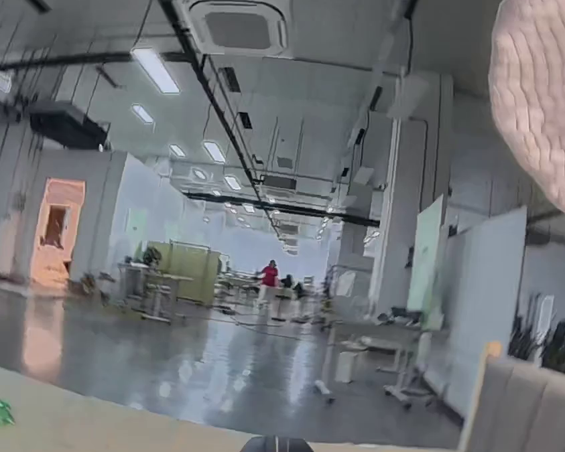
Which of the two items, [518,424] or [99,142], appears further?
[99,142]

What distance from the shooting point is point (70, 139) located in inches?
270.91

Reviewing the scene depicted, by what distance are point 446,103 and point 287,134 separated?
3.363 m

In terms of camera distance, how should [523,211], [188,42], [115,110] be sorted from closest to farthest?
1. [523,211]
2. [188,42]
3. [115,110]

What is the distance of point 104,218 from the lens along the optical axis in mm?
6780

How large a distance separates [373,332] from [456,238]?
1621 mm

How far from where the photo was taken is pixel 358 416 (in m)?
2.699

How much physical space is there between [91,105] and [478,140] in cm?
784.0

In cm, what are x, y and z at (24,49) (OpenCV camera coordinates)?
(-529.4, -389.4, 629.3)

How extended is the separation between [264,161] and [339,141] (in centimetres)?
166.0

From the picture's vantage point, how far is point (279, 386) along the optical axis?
10.880 feet

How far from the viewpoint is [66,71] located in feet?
21.778

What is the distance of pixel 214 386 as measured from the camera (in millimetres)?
2998

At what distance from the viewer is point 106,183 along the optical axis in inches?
272.37

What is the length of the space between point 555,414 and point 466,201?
6.657 metres

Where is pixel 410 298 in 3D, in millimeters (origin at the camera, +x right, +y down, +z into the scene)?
(1572, 866, 4430)

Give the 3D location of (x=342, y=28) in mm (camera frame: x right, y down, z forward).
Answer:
(966, -3235, 5678)

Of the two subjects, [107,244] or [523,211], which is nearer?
[523,211]

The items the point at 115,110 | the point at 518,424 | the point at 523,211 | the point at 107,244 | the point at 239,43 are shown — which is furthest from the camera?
the point at 115,110

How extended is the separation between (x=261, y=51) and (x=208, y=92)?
211.2 cm

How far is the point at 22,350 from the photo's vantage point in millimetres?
2769

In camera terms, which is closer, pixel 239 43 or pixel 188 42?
pixel 239 43

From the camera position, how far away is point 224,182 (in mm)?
7975
